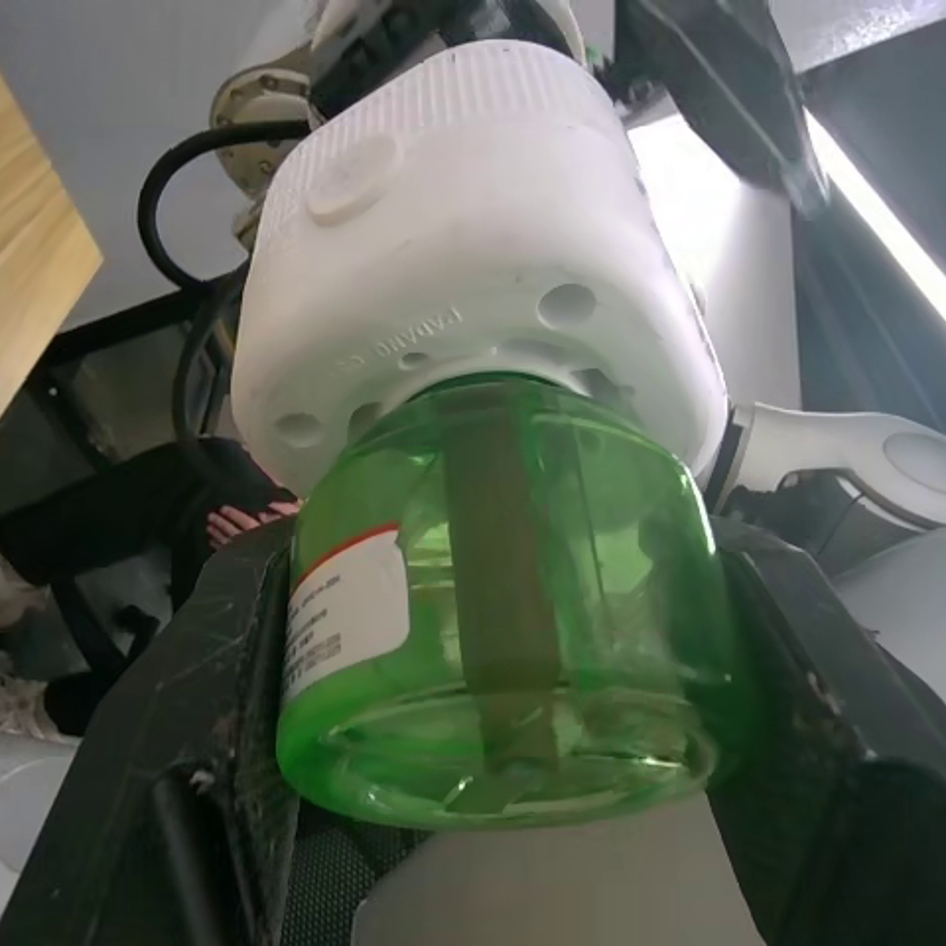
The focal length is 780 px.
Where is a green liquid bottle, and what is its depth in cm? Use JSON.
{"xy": [513, 655], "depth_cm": 5.7}
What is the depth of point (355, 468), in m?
0.07
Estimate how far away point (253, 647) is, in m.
0.07
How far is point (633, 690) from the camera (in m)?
0.06
